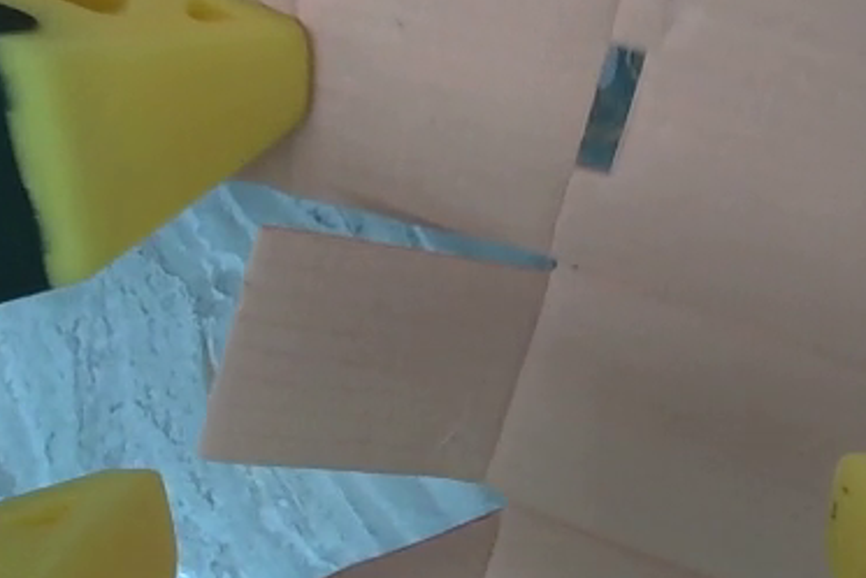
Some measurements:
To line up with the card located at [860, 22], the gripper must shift right.
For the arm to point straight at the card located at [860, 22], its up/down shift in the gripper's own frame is 0.044 m up.
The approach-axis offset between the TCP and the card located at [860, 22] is 0.026 m.
